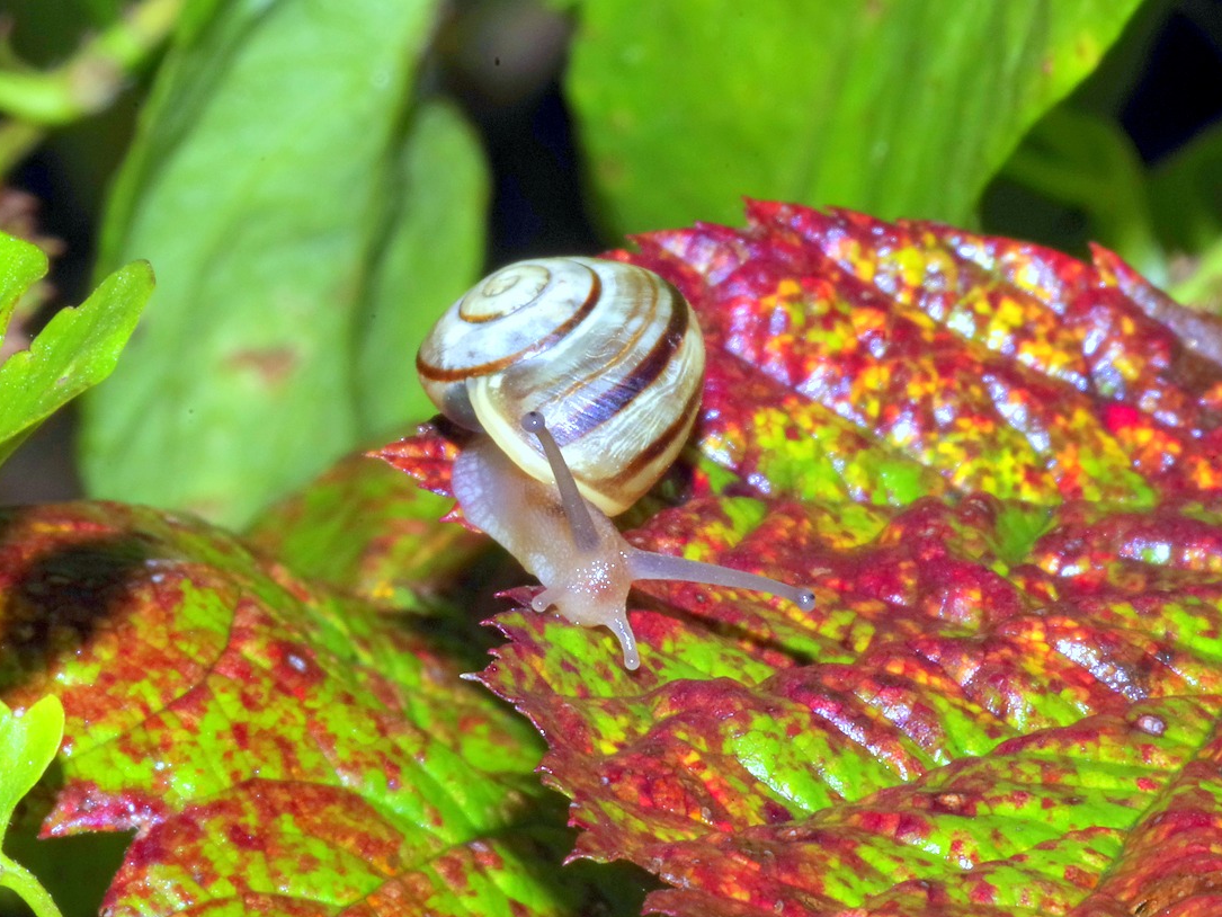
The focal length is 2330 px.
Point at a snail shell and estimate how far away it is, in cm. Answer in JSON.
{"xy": [573, 370], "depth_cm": 16.1}
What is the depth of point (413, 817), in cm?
14.6
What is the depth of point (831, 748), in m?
0.134
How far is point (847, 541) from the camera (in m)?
0.150
